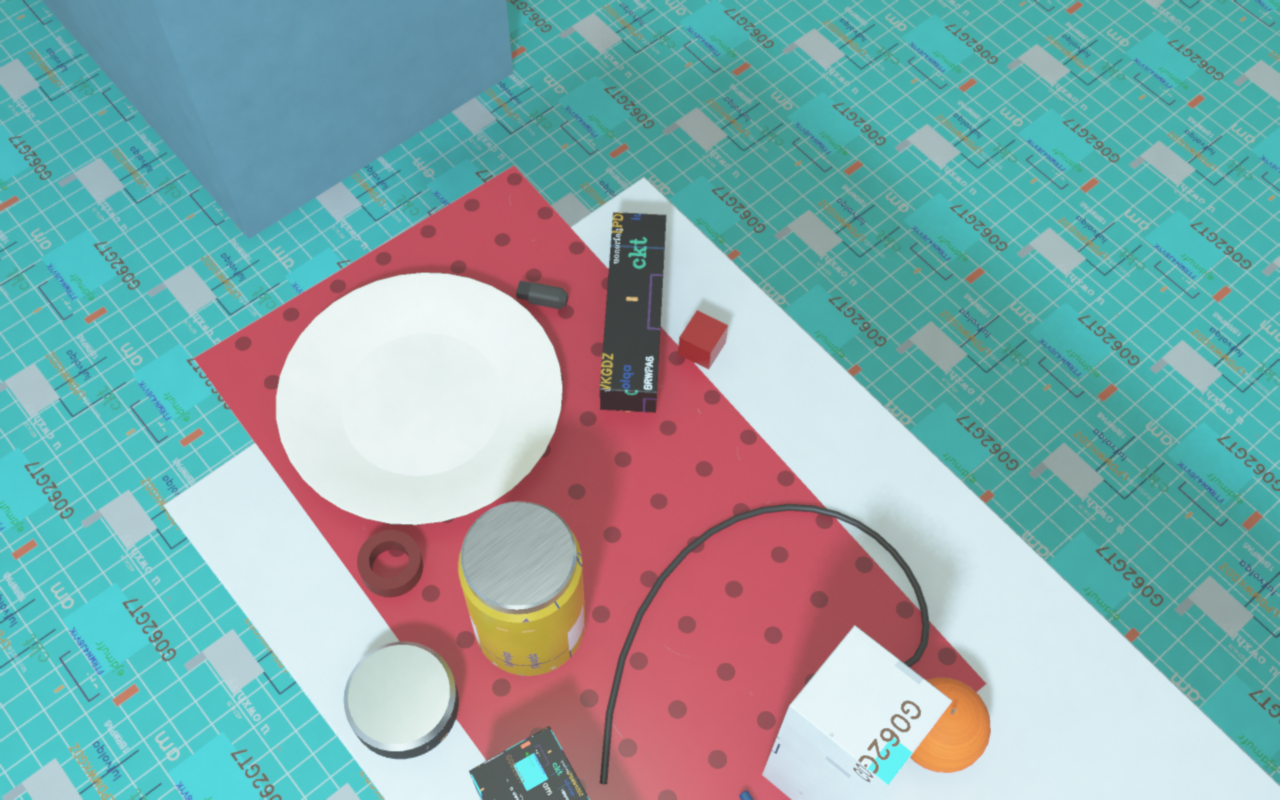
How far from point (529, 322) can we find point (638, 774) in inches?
15.82

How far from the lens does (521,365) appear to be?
4.040 ft

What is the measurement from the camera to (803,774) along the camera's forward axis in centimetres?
100.0

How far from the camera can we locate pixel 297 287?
90.68 inches

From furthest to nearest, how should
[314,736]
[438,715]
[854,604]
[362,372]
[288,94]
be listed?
[288,94] → [314,736] → [362,372] → [854,604] → [438,715]

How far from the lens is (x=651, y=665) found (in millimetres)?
1119

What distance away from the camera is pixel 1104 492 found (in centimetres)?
215.2

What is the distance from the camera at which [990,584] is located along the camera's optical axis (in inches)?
45.47

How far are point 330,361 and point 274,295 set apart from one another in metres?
1.12

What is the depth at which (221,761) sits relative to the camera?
194.2cm

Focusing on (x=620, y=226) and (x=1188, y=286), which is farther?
(x=1188, y=286)

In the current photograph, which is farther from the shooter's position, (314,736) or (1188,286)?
(1188,286)

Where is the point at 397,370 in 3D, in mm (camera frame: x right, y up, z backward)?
(-213, 26, -1236)

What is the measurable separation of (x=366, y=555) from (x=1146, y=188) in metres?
1.75

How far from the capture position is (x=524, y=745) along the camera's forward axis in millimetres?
1016

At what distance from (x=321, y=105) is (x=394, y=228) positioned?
0.24 meters

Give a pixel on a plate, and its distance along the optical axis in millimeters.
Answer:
(419, 398), 1223 millimeters

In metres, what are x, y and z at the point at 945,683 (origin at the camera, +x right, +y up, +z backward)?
(0.229, -0.213, -1.057)
